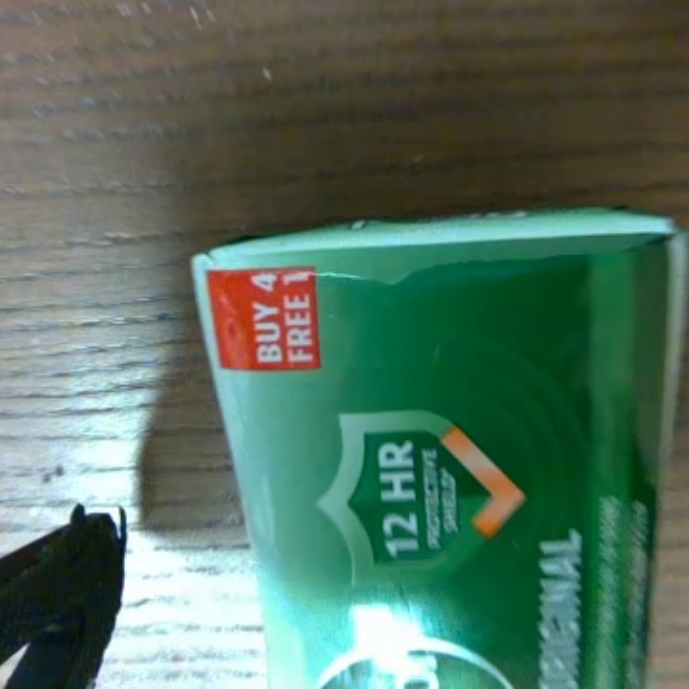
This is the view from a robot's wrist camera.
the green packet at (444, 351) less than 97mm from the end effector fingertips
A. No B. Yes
B
